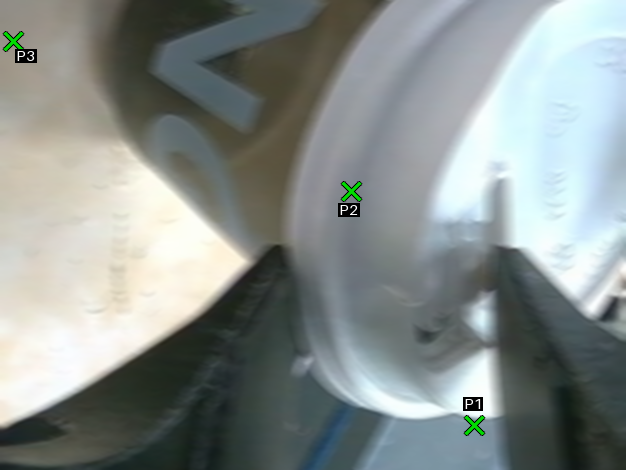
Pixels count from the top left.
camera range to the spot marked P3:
17.3 cm.
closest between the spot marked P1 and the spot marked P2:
The spot marked P2.
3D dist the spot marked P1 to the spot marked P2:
51.6 cm.
